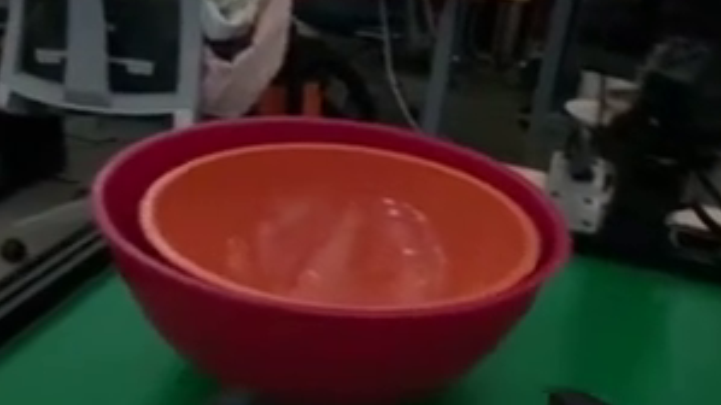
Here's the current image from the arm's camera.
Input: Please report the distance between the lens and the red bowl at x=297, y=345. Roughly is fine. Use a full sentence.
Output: The camera sees the red bowl at x=297, y=345 at a depth of 332 mm.
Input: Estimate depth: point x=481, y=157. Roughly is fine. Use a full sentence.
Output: Point x=481, y=157 has a depth from the camera of 495 mm.
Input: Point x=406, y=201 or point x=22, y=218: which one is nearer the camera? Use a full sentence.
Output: For point x=406, y=201 versus point x=22, y=218, closer to the camera is point x=406, y=201.
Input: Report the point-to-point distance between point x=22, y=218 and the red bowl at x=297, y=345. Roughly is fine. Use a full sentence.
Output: Point x=22, y=218 and the red bowl at x=297, y=345 are 2253 mm apart.
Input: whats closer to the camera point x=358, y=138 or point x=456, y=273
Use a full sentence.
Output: Looking at point x=358, y=138 and point x=456, y=273, the camera sits closer to point x=456, y=273.
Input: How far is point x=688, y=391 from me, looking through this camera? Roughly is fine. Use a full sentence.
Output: In this image, the depth of point x=688, y=391 is roughly 472 mm.
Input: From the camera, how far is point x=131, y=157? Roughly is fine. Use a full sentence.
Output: The distance between the lens and point x=131, y=157 is 459 mm.
